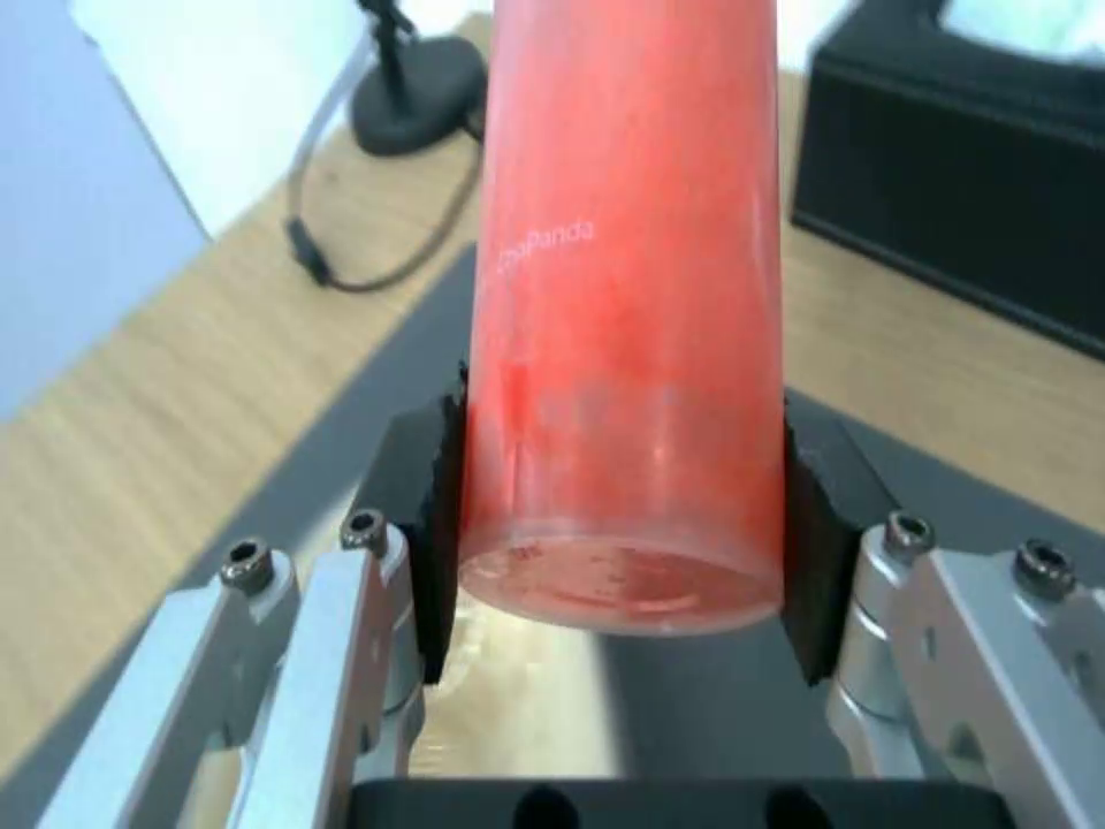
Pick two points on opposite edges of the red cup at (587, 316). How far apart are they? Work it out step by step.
Physical span ≈ 5.8 cm
Opposite edges: (474, 316), (779, 316)
Span in pixels = 779 − 474 = 305 px
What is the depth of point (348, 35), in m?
0.822
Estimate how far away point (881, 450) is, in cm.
28.9
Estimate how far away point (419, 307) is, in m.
0.414
